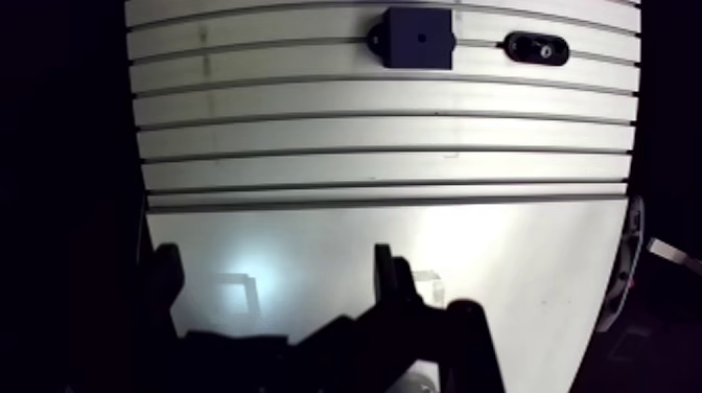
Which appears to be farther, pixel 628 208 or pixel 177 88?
pixel 628 208

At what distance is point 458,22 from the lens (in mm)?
484

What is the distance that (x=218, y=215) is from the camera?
56.5 cm

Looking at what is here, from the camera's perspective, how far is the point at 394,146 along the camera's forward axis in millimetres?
551

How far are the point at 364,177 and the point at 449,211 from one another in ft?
0.443

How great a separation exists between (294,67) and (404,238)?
0.290 m

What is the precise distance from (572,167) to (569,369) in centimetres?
44.1

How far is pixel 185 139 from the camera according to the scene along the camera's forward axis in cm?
53.7

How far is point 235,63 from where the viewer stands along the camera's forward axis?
1.644 feet

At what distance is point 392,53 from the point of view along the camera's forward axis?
17.12 inches

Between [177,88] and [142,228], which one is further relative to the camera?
[142,228]

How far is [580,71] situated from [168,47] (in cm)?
60.1

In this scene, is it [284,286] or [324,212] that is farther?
[284,286]

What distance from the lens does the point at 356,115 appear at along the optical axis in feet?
1.751

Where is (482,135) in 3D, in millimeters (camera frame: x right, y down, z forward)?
(192, -102, 541)

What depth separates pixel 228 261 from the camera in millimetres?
592

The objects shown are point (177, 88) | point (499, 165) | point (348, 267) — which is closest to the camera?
point (177, 88)

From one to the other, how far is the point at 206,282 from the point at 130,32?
405mm

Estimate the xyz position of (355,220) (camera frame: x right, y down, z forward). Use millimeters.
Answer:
(12, 18, 573)

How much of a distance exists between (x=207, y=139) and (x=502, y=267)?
49.2 centimetres

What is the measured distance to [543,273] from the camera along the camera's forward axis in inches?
24.07

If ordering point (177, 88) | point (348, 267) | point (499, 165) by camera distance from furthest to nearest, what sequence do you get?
point (348, 267)
point (499, 165)
point (177, 88)

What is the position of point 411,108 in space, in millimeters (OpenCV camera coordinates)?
(87, -134, 528)
